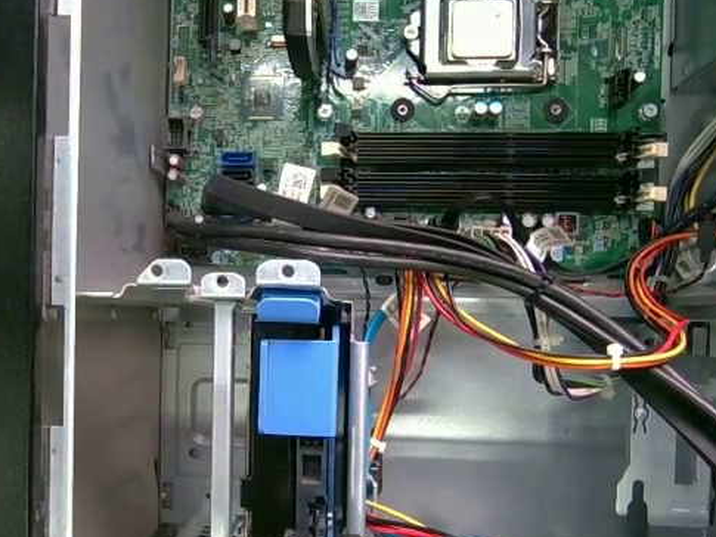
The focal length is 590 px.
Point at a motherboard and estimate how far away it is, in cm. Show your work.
Position in the image: (437, 96)
Endpoints: (169, 119), (660, 119)
Span in the image = 660 - 169 = 491 px
Physical span ~ 24.3 cm
Distance from the camera = focal length * physical span / span in the image = 590 * 24.3 / 491 = 29.2 cm
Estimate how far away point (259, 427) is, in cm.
16.1
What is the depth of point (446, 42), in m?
0.287
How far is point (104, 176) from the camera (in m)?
0.231
